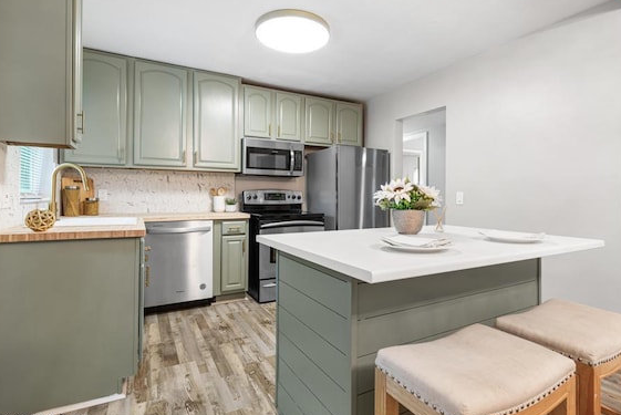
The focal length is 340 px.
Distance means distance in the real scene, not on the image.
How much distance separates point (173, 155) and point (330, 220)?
1.81m

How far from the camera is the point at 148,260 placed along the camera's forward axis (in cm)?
313

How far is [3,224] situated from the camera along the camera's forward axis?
1834 millimetres

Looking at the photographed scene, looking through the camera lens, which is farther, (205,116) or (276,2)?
(205,116)

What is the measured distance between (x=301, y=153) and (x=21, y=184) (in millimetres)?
2589

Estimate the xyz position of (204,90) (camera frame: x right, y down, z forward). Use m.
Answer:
(-1.10, -1.22, 3.53)

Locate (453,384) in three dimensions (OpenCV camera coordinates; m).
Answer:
(0.34, 0.43, 0.80)

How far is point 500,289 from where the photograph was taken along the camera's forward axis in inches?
58.2

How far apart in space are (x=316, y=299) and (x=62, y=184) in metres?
3.00

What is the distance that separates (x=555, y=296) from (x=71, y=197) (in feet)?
13.2

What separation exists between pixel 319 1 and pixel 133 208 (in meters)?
2.70

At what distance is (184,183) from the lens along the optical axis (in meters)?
3.82

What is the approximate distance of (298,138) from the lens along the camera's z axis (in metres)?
4.13

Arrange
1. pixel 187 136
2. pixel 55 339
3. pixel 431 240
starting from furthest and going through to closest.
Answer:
pixel 187 136 → pixel 55 339 → pixel 431 240

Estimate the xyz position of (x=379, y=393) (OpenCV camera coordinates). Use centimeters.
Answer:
(20, 55, 99)

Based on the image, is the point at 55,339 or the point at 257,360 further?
the point at 257,360

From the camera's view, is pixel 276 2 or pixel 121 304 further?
pixel 276 2

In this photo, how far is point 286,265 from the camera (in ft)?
4.86

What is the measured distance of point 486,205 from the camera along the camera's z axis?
9.75 ft

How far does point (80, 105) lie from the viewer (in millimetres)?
1915

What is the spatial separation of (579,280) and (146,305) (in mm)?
3515

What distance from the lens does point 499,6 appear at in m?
2.27

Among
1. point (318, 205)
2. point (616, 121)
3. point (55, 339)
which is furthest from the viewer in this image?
point (318, 205)
